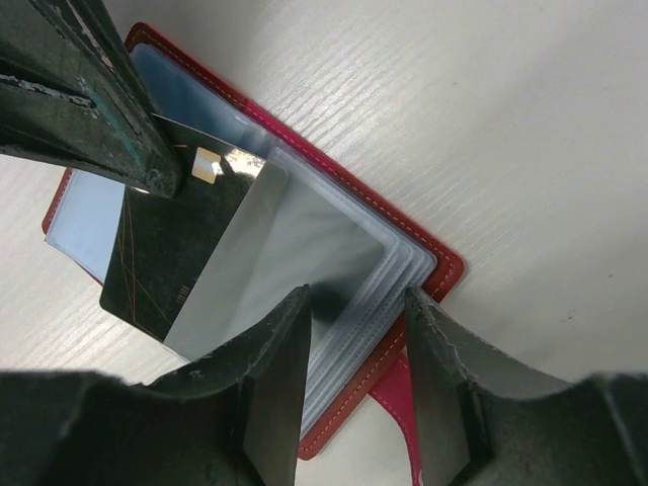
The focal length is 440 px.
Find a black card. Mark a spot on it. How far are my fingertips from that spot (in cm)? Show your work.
Where the fingertips would meet: at (357, 294), depth ≈ 15.0 cm
Black card: at (172, 228), depth ≈ 16.1 cm
Ahead = object depth - fingertip depth = 16.1 - 15.0 = 1.1 cm
Right of the fingertips ≈ -6.8 cm
Down from the fingertips ≈ -2.3 cm
Straight-line distance = sqrt(ahead^2 + right^2 + down^2) = sqrt(1.1^2 + (-6.8)^2 + (-2.3)^2) = 7.3 cm
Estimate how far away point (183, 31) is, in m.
0.168
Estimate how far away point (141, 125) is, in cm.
13.6
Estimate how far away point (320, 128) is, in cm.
15.9
